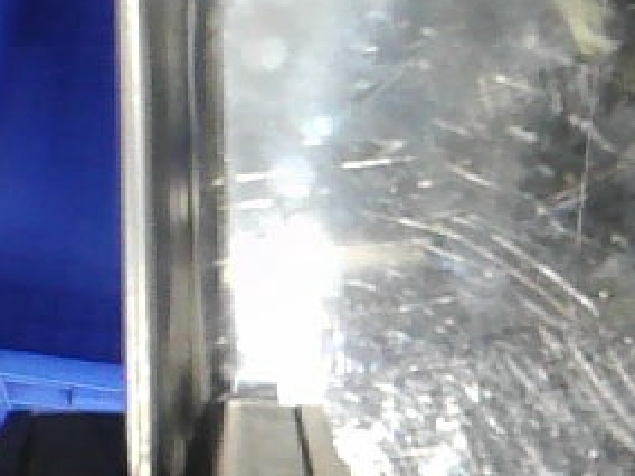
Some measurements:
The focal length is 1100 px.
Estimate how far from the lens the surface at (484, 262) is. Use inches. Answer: 5.6
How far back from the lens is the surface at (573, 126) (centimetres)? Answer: 14.7
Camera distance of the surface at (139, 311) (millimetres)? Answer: 115
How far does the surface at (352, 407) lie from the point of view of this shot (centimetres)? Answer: 13.7
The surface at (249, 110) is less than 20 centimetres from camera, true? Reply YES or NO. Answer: YES
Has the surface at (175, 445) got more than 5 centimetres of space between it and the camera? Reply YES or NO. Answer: YES
